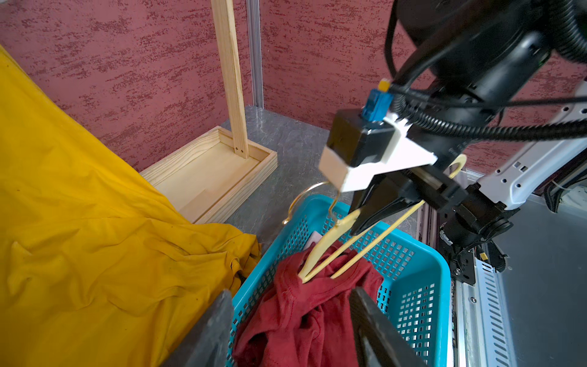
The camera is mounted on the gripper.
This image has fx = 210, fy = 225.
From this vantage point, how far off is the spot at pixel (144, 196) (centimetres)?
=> Depth: 37.9 centimetres.
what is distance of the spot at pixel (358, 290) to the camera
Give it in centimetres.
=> That's 9.1 centimetres.
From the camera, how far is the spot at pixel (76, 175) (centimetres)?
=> Close to 32.8 centimetres.
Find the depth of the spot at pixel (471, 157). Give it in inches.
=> 26.0 inches, roughly.
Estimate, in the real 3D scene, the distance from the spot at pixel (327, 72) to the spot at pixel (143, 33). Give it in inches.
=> About 20.9 inches.
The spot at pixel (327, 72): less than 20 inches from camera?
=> no
